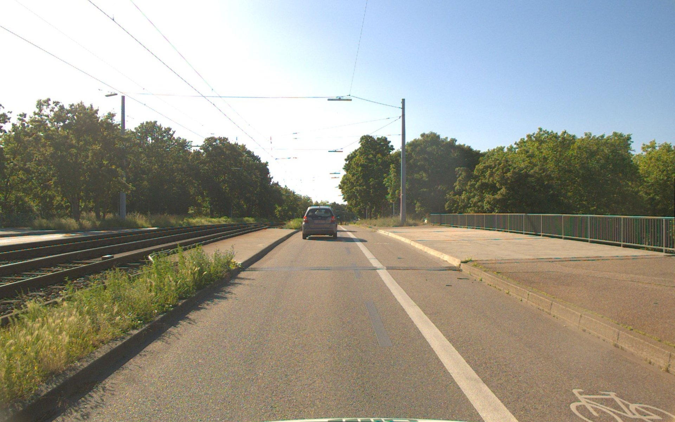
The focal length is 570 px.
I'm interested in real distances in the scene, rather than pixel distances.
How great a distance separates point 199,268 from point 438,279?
16.9 ft

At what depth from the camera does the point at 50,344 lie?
4.68m

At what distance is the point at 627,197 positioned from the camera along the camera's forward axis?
61.0 metres

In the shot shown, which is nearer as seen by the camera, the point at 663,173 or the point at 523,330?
the point at 523,330

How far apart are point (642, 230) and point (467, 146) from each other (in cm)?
4723

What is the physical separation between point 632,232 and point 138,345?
1627 centimetres

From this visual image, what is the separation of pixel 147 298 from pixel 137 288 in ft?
4.71

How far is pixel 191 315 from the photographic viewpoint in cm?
791

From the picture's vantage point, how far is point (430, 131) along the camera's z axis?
6712 centimetres

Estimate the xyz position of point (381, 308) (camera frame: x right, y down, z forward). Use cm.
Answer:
(59, 147, 868)

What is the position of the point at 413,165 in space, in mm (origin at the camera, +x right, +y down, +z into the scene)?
(7778, -4457, 62807)

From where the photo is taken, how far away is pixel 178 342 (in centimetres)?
641

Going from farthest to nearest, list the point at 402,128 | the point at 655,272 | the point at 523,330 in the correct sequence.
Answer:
the point at 402,128, the point at 655,272, the point at 523,330

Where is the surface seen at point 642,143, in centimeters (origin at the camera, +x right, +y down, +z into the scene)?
(4177, -850, 7932)

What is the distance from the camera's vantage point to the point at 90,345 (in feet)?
18.0

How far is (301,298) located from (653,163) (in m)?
67.2

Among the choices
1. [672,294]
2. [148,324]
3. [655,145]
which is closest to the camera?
[148,324]

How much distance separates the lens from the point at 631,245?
722 inches

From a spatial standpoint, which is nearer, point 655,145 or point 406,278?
point 406,278

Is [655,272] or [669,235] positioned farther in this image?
[669,235]

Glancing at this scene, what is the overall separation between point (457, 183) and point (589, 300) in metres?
45.3

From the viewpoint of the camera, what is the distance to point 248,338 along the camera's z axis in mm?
6687

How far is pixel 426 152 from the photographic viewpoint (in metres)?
63.1
